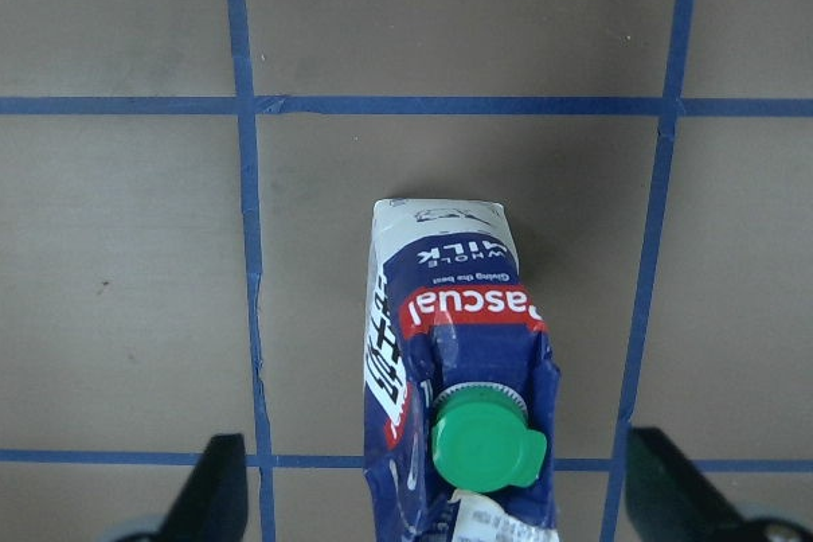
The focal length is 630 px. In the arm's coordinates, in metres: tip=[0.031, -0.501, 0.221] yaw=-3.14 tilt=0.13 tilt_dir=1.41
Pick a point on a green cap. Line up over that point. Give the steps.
Green cap: at (485, 451)
Going straight down, the gripper lands at: (426, 380)
Error right in the picture ≈ 0.018 m
Error up in the picture ≈ -0.021 m
Picture right, in the arm's axes = (cos(yaw), sin(yaw)) = (cos(-3.14), sin(-3.14)) = (-1.000, -0.002)
Picture up, in the arm's axes = (-sin(yaw), cos(yaw)) = (0.002, -1.000)
Move = error right × picture right + error up × picture up = 0.018 × (-1.000, -0.002) + (-0.021) × (0.002, -1.000) = (-0.018, 0.021) m
New position = tip + move = (0.031, -0.501) + (-0.018, 0.021) = (0.013, -0.480) m
Distance to move = √((-0.018)² + 0.021²) = 0.028 m
Lined up before moving (within 0.02 m)? 0.028 ≥ 0.02, so no
